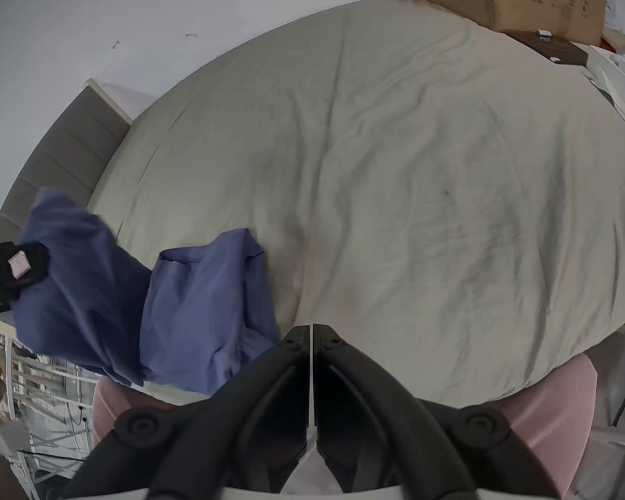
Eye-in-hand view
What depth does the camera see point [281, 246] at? ~0.247 m.
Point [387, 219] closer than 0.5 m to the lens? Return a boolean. True
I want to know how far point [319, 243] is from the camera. ~0.232 m.
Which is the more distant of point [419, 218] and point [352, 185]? Point [352, 185].
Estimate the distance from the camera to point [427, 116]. ~0.247 m.
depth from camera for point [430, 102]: ~0.253 m.
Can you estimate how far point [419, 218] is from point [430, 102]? ~0.181 m.
